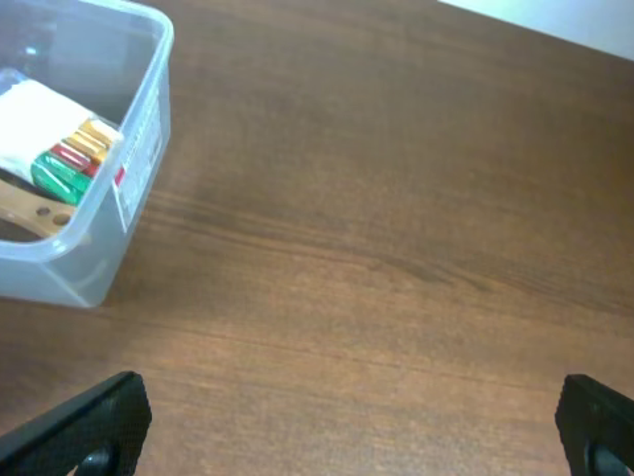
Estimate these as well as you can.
Prompt: Depth estimate for point <469, 347>, please. I need it in centimeters. Tell me briefly.
Response: It's roughly 31.7cm from the lens.

Prompt: From the camera, how far is point <515, 304> (centimeters)? Tell me briefly.
Response: The depth is 34.4cm.

Prompt: Between point <608, 405> and point <445, 242>, which is nearer the lens? Tell me briefly.
Response: Looks like point <608, 405>.

Prompt: I want to know how far point <602, 172> is from the camera. I need it in centimeters. Tell me briefly.
Response: Roughly 45.3cm.

